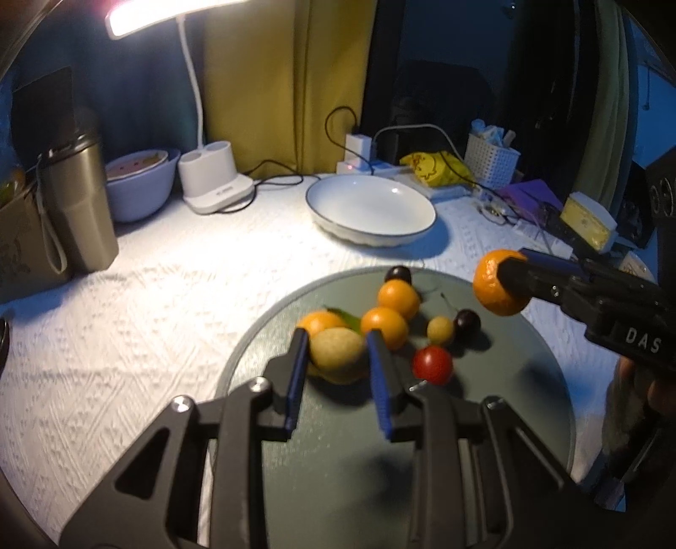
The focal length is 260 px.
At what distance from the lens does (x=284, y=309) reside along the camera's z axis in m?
0.219

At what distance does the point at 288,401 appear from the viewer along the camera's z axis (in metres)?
0.073

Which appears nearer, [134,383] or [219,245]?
[134,383]

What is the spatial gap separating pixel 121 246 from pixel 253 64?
31.5 cm

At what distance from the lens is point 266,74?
28.9 cm

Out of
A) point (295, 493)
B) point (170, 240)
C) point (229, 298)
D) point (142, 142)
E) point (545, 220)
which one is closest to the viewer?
point (295, 493)

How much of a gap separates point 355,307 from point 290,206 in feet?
0.661

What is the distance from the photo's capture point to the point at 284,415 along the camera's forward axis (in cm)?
7.0

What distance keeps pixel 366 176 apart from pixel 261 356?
32.7cm

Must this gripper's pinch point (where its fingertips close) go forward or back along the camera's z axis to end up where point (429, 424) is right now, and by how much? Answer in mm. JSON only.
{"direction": "back", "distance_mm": 69}

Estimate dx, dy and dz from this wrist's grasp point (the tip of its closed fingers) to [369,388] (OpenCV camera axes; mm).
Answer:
(24, 47, 40)

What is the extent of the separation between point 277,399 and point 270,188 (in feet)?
1.266

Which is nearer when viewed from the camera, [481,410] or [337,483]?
[481,410]

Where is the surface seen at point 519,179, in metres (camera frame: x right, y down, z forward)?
(0.446, -0.228, 0.484)

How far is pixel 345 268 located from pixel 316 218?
0.239ft

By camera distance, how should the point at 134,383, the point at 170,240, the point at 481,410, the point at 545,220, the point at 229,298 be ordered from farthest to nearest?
the point at 545,220
the point at 170,240
the point at 229,298
the point at 134,383
the point at 481,410

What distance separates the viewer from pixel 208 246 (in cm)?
27.5

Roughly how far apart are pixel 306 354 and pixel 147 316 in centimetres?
18.1

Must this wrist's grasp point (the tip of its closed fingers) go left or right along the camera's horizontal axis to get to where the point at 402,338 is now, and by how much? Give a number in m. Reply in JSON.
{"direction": "right", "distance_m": 0.049}

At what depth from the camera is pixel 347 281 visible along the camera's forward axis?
0.253m

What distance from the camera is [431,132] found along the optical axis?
455 millimetres

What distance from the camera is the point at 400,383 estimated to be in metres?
0.080

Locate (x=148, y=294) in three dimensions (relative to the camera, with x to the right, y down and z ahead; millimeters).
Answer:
(-187, 21, 209)

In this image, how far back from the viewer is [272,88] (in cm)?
31.0

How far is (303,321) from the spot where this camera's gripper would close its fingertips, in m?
0.045

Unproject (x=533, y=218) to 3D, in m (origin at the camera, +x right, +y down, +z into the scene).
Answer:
(0.363, -0.102, 0.366)

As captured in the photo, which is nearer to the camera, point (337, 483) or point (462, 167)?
point (337, 483)
